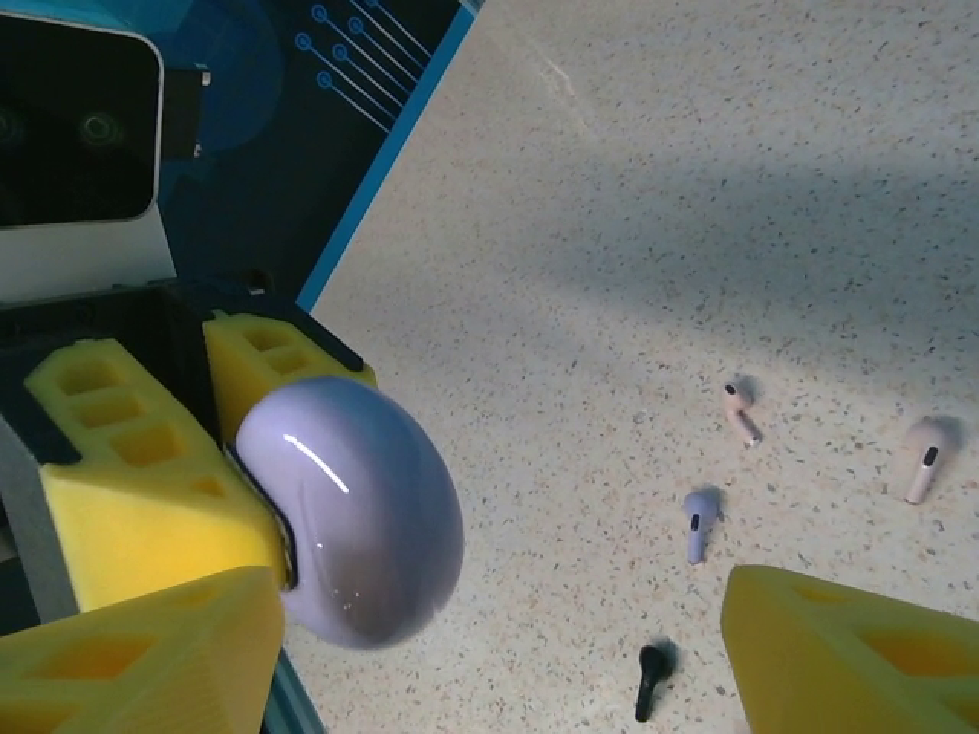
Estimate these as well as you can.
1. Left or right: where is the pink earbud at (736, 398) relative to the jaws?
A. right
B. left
A. right
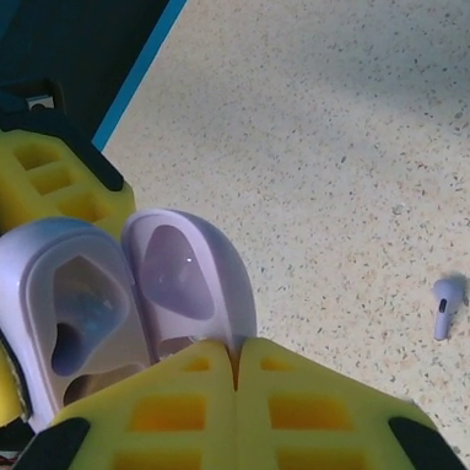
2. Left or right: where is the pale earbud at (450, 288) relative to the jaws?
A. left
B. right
B. right
